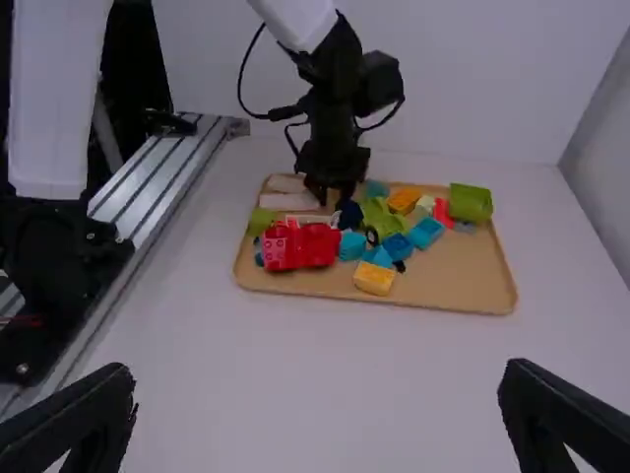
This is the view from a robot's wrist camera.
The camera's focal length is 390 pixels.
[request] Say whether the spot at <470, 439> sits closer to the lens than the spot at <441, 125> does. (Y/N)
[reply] Y
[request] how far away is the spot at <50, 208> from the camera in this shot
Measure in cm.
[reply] 34
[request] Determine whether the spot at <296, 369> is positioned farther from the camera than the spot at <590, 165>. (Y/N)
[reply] N
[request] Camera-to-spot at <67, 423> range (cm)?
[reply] 7
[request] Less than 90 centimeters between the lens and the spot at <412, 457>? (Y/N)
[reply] Y
